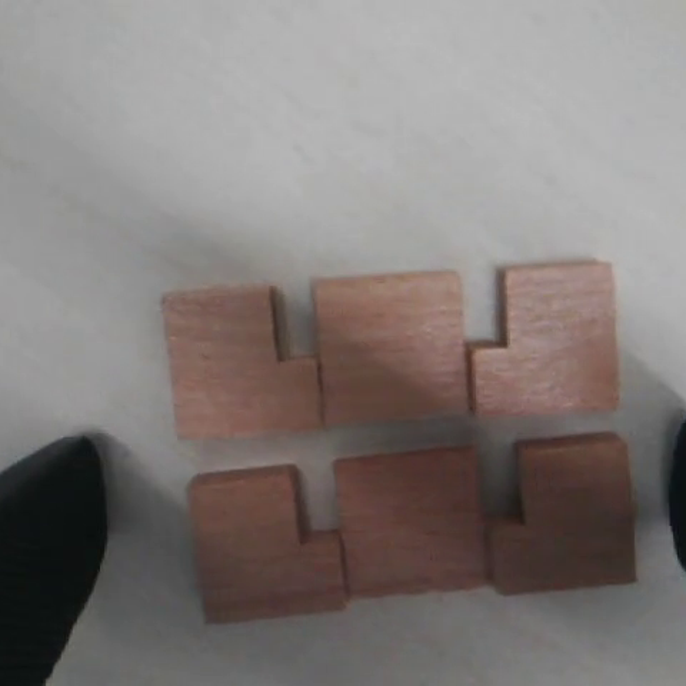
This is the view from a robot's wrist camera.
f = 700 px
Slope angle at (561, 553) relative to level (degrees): 4
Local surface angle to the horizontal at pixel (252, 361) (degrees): 0
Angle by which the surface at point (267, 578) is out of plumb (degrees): 88
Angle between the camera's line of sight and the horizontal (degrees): 81
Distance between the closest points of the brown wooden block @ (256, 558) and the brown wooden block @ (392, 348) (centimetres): 1.0
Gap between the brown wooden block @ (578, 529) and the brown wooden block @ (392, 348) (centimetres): 1.0
